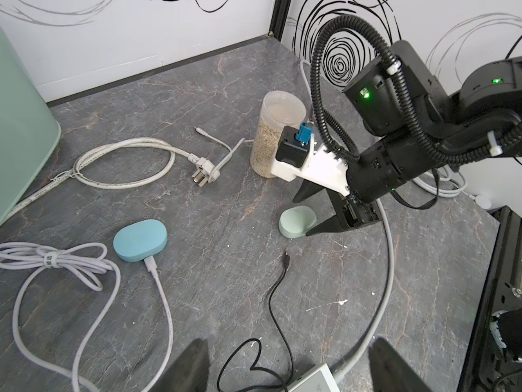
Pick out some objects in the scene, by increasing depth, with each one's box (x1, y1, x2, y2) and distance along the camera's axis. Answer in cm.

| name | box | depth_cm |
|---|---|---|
| blue earbud case | [113, 219, 168, 262] | 32.0 |
| white power cord | [333, 199, 395, 383] | 32.2 |
| clear plastic jar | [250, 91, 306, 178] | 37.7 |
| white power cord | [3, 128, 244, 222] | 40.5 |
| white power cord | [412, 166, 468, 198] | 61.0 |

